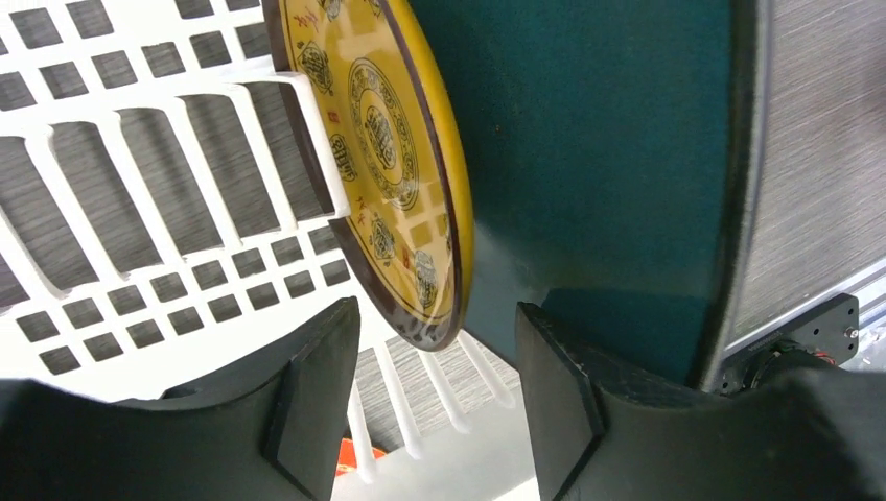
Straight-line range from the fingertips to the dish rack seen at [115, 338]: 18.1 cm.
